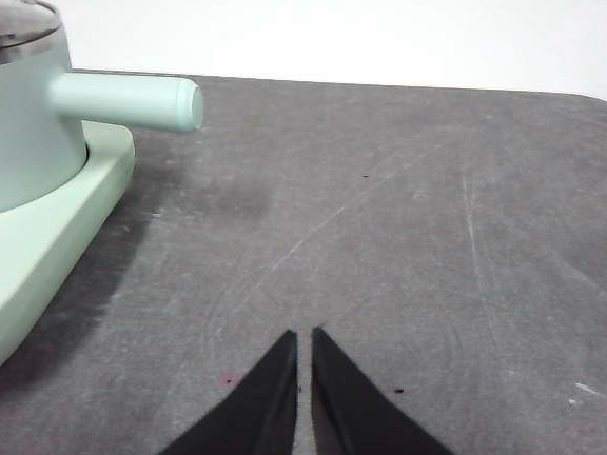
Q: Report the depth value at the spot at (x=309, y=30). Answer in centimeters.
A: 66.6 cm
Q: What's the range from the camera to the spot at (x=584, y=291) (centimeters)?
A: 32.8 cm
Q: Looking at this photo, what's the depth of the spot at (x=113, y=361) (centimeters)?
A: 25.8 cm
